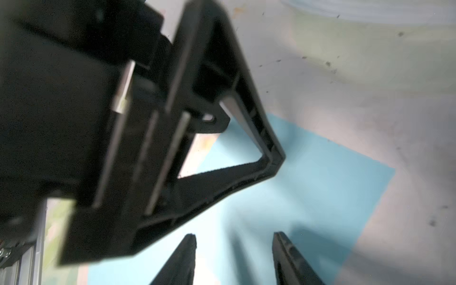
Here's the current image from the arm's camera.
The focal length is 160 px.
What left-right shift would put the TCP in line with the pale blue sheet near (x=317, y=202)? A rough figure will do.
About 5 centimeters right, I think.
